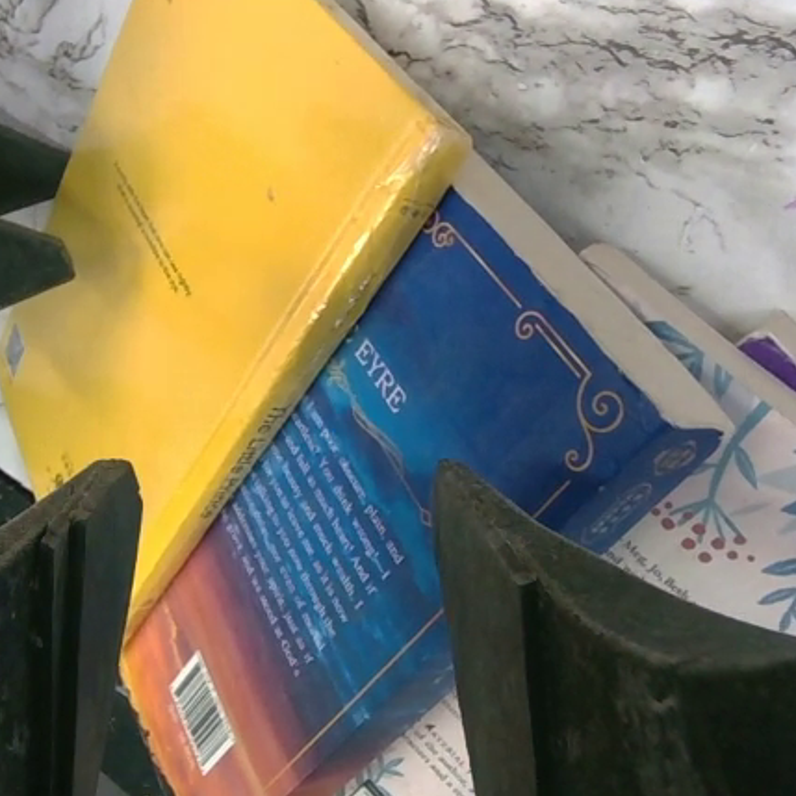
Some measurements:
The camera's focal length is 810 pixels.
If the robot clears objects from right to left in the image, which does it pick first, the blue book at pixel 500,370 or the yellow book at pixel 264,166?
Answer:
the blue book
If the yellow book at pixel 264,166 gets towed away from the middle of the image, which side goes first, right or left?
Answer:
left
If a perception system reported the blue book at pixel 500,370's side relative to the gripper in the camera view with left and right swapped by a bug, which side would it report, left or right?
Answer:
left
